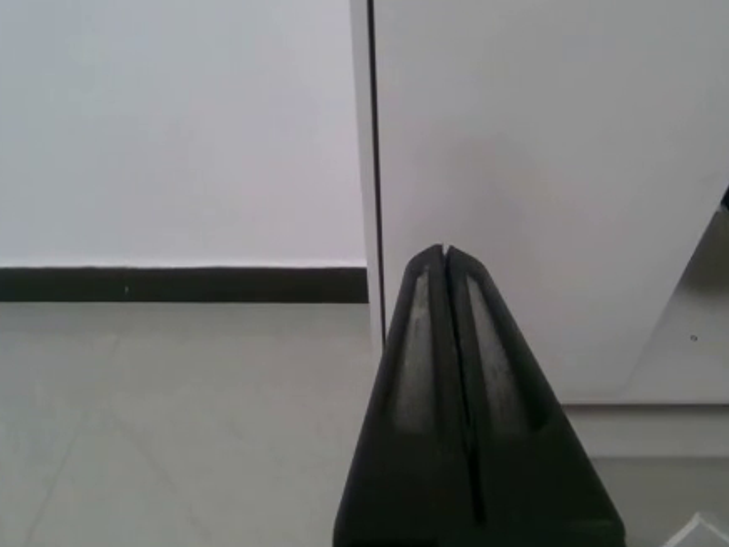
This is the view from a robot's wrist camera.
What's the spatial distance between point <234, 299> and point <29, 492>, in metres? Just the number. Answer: 0.305
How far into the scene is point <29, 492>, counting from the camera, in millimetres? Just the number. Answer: 592
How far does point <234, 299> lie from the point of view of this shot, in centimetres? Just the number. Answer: 72.2
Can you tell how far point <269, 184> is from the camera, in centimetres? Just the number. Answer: 61.8
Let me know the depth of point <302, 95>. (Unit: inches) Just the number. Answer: 21.5
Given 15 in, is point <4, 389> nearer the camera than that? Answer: No
